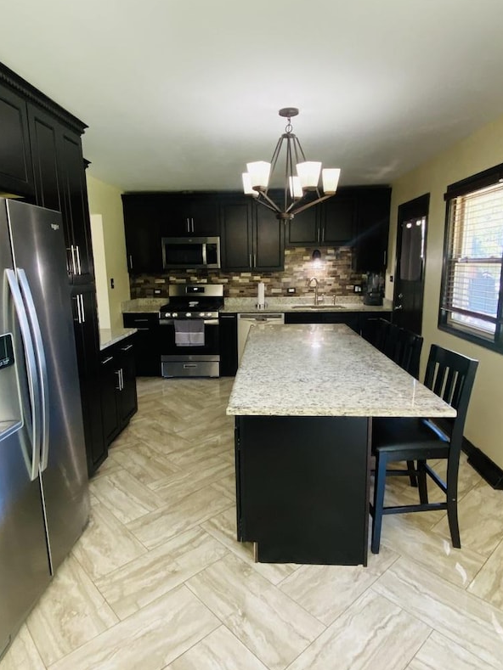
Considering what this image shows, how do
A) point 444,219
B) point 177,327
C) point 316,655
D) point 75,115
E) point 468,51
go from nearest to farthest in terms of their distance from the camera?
point 316,655 → point 468,51 → point 75,115 → point 444,219 → point 177,327

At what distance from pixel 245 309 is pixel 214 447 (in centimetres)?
222

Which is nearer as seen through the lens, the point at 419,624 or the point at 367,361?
the point at 419,624

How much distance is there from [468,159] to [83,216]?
283cm

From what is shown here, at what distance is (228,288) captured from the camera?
17.1 ft

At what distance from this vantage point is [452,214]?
3.15 meters

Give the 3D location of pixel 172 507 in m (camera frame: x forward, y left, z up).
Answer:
(2.26, 0.47, -1.03)

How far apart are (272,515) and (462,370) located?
3.75 feet

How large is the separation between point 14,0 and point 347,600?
2.65m

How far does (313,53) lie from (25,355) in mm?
1791

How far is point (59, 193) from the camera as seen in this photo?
7.37 feet

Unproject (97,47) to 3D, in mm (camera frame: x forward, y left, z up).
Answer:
(1631, 663, 1238)

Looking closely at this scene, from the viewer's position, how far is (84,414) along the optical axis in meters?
2.45

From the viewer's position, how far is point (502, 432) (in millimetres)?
2471

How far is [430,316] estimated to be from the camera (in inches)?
139

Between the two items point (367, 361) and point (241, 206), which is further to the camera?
point (241, 206)

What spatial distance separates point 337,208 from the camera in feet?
15.4

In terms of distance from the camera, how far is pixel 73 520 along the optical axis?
190 centimetres

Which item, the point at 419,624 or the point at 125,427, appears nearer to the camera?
the point at 419,624

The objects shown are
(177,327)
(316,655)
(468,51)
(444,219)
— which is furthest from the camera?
(177,327)

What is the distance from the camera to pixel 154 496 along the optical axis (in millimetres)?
2374

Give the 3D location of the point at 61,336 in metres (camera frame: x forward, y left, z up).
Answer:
(1.82, 0.91, -0.01)

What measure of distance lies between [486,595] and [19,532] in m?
1.95
